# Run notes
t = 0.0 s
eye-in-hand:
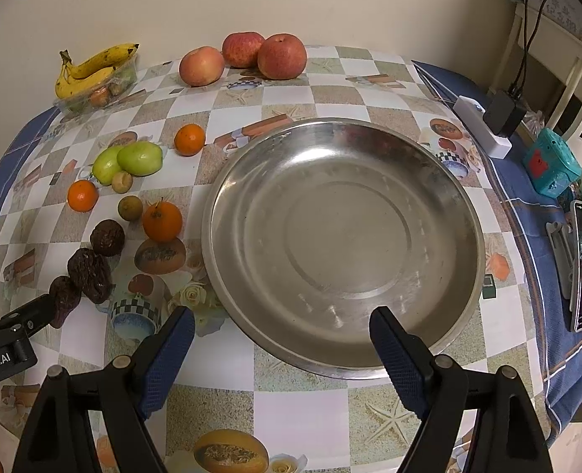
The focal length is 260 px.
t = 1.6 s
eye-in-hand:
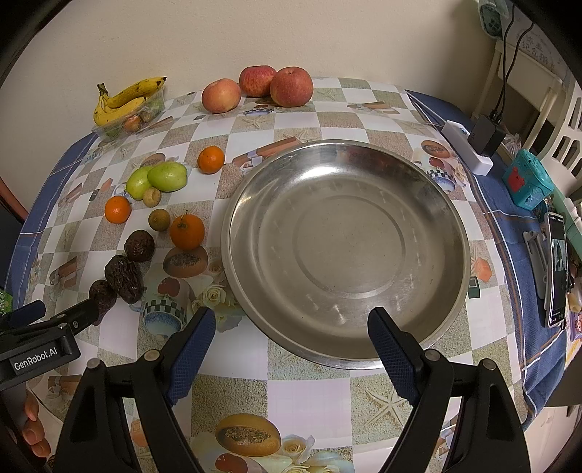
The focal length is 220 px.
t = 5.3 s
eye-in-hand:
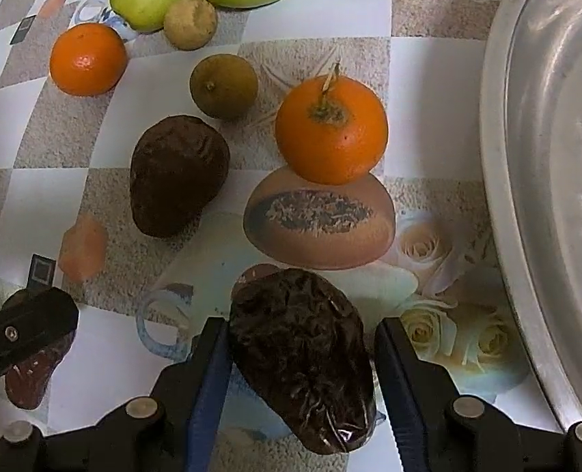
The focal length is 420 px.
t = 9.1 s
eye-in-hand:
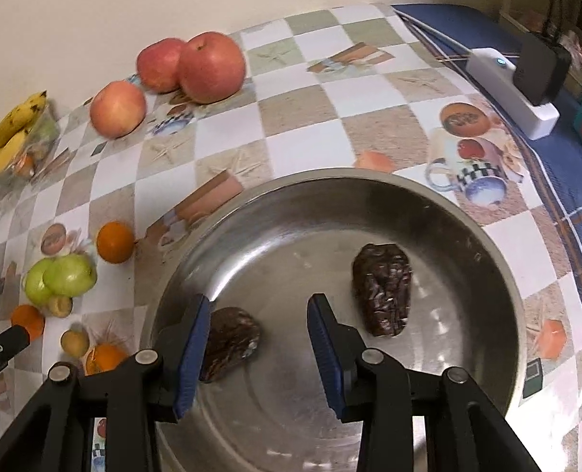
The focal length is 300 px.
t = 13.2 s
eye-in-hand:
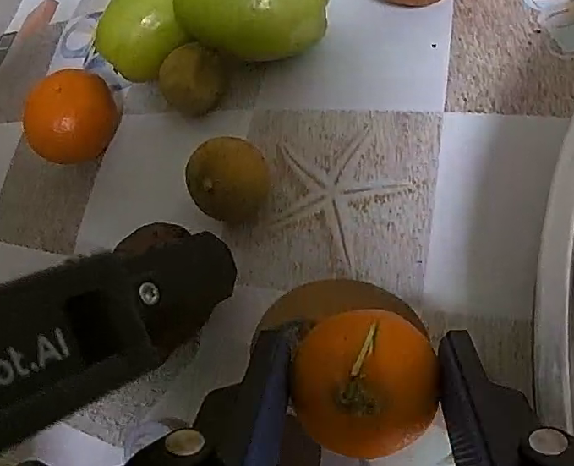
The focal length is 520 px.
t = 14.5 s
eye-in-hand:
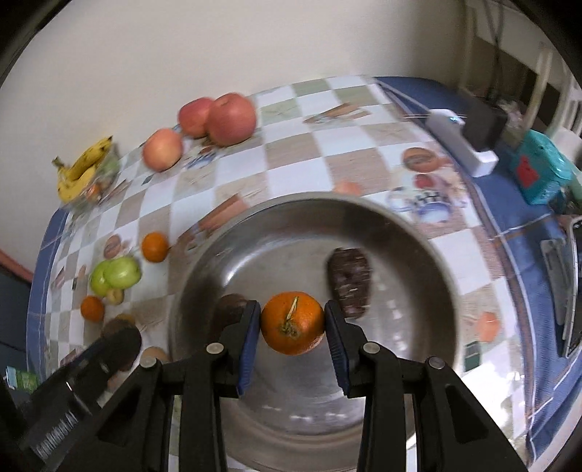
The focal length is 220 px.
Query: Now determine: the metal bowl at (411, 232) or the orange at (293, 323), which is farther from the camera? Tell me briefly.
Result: The more distant is the metal bowl.
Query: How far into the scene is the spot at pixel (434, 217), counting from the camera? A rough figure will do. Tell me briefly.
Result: 0.19 metres from the camera.
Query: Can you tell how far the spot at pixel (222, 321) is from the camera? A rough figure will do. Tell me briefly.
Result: About 0.16 metres.
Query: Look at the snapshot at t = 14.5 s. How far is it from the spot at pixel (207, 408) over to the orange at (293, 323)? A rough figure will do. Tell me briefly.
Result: They're about 0.06 metres apart.
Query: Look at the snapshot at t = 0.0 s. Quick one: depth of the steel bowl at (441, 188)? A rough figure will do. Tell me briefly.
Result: About 0.22 metres from the camera.
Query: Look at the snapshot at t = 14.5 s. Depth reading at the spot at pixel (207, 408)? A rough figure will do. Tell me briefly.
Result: The depth is 0.05 metres.
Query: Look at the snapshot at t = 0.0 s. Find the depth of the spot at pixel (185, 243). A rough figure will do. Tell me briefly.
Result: About 0.21 metres.
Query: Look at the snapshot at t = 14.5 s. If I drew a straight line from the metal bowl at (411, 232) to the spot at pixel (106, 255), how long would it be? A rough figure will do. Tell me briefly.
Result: ~0.40 metres
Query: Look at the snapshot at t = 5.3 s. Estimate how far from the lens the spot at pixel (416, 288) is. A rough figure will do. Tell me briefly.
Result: 0.13 metres or so.
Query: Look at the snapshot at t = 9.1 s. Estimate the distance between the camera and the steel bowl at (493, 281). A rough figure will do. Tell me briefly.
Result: That's 0.15 metres.
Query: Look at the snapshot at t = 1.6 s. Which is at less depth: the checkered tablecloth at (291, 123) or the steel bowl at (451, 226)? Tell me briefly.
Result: That would be the steel bowl.
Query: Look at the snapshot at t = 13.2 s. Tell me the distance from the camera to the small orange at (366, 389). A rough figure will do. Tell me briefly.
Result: About 0.10 metres.
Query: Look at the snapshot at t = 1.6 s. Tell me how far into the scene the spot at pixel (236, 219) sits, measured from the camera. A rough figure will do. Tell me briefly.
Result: 0.20 metres or so.
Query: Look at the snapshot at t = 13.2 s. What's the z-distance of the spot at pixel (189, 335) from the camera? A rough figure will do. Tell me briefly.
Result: Looks like 0.15 metres.
